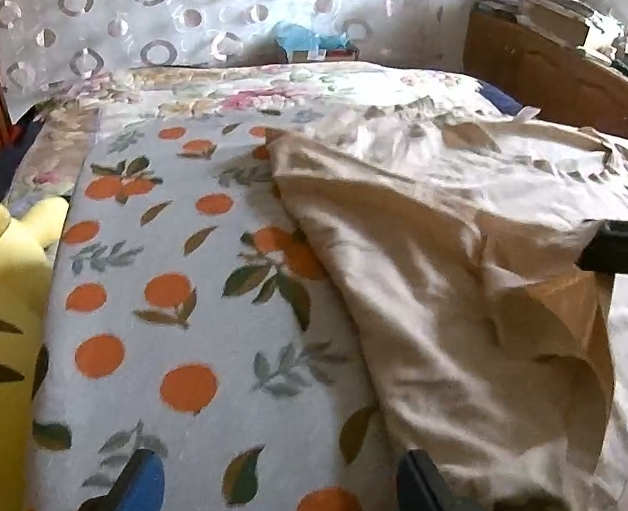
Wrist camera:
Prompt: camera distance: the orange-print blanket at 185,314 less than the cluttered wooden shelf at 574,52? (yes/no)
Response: Yes

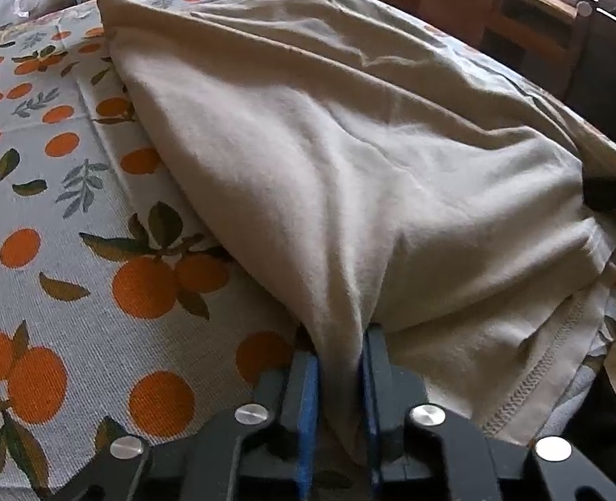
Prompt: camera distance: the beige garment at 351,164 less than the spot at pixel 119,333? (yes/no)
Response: No

